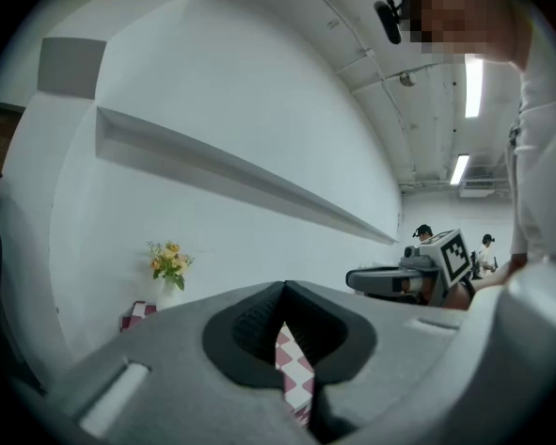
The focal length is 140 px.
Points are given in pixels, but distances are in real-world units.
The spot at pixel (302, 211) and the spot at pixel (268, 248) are 38 cm apart.
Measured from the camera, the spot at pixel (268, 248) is 87 cm away.
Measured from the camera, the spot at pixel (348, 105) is 122 cm away.
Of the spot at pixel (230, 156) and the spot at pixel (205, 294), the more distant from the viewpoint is the spot at pixel (205, 294).
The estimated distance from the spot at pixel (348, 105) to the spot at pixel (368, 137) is 61 cm.
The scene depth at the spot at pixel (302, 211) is 103 cm.
